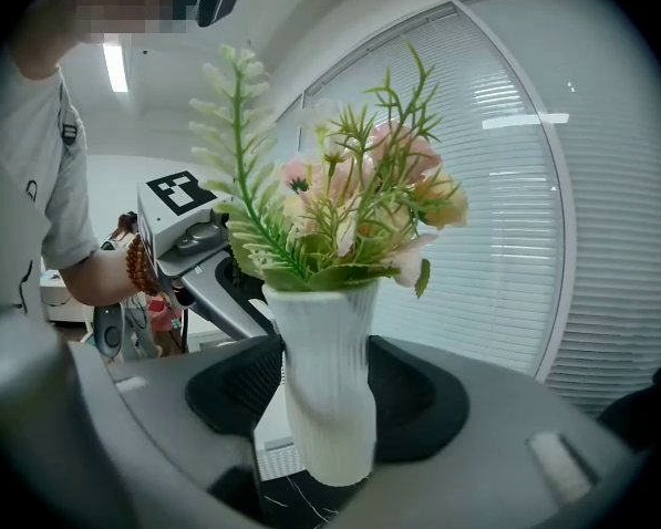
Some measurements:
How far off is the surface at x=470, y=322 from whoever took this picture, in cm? 37.6
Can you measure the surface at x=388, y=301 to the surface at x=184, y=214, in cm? 58.7
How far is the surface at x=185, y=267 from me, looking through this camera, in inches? 4.7
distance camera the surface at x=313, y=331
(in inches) 3.3
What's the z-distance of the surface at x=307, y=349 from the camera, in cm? 8.6
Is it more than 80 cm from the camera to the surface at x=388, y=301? nope
